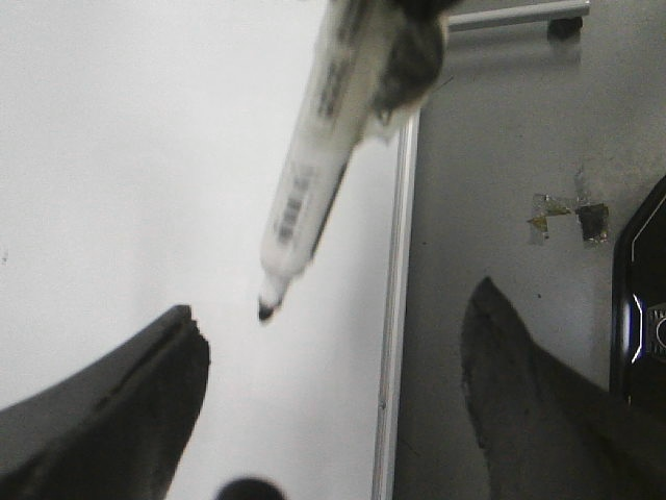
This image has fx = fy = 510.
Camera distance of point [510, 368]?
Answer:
~4 in.
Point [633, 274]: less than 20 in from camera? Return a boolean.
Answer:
False
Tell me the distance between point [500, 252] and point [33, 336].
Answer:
~36 in.
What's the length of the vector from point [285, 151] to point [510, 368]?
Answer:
~10 in.
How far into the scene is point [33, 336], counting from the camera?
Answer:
~10 in.
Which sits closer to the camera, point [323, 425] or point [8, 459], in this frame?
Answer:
Point [8, 459].
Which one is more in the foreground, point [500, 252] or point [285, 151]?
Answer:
Point [285, 151].
